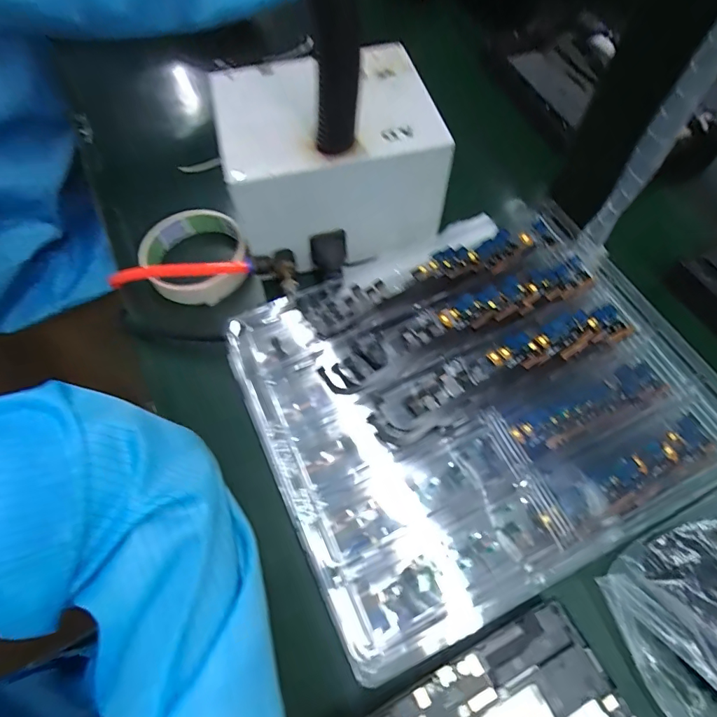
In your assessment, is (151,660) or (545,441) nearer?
(151,660)

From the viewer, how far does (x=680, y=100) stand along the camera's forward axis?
9.26 inches

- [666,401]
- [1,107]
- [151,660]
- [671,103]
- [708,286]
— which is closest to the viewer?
[151,660]

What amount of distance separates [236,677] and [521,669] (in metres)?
0.14

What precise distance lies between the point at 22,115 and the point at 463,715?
1.979 feet

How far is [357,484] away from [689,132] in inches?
17.55

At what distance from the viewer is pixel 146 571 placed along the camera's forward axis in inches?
8.35

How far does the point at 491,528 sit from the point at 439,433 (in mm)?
61

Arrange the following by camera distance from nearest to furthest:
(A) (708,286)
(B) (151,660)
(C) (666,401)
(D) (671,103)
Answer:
(B) (151,660)
(D) (671,103)
(C) (666,401)
(A) (708,286)

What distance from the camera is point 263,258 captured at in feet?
1.12

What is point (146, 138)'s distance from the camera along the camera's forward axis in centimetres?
47.8

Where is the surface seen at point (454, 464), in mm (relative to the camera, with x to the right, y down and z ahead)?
(58, 64, 264)

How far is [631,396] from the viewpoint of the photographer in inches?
11.24

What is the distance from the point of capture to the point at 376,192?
0.31m

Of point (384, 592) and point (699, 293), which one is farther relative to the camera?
point (699, 293)

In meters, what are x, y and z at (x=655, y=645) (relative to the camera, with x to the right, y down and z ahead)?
(0.168, 0.163, 0.248)

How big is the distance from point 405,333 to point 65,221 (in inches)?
18.98

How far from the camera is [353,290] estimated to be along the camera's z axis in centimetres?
31.3

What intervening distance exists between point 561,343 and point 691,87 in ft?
0.49

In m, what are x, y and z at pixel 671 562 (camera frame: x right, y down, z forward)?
(0.186, 0.121, 0.260)

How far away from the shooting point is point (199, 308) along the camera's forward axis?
36.2cm

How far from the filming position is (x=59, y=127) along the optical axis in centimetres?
45.8
